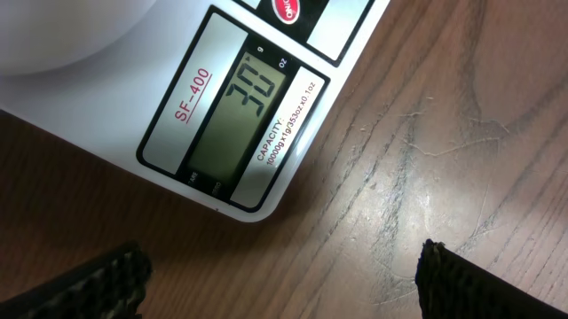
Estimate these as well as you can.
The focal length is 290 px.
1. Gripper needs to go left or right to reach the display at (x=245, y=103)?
left
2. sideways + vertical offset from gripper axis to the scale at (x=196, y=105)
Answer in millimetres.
35 mm left, then 41 mm up
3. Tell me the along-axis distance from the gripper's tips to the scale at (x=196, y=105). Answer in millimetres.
about 43 mm
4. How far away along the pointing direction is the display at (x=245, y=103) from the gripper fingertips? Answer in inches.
about 1.9 in
